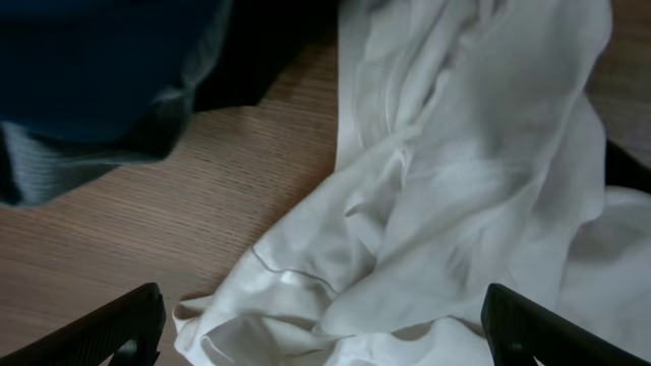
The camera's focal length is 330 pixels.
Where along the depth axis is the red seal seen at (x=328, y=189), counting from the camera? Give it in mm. Can't see any red seal
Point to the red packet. Not in this picture
